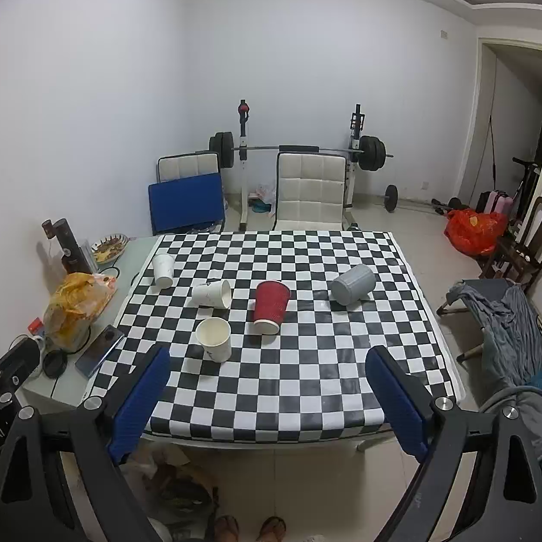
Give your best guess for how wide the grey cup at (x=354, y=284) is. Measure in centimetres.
About 8.0 centimetres.
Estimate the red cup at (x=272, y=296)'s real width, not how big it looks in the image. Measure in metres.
About 0.073 metres.
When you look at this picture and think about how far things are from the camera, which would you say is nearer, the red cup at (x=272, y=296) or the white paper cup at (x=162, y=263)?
The red cup.
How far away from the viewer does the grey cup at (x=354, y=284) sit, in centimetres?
About 65.9 centimetres.
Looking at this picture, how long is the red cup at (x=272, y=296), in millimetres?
About 129 millimetres.
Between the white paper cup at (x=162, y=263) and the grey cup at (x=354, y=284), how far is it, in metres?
About 0.551 metres.
